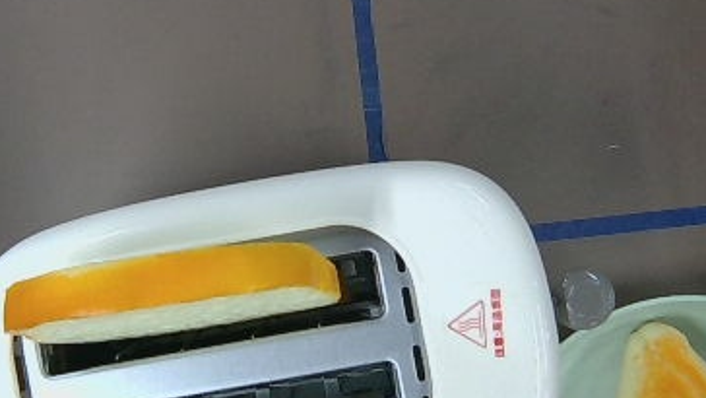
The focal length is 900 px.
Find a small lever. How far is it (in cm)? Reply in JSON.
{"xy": [580, 299], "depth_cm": 34.8}
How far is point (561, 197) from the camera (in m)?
0.484
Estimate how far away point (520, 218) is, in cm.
33.1
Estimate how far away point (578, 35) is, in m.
0.479
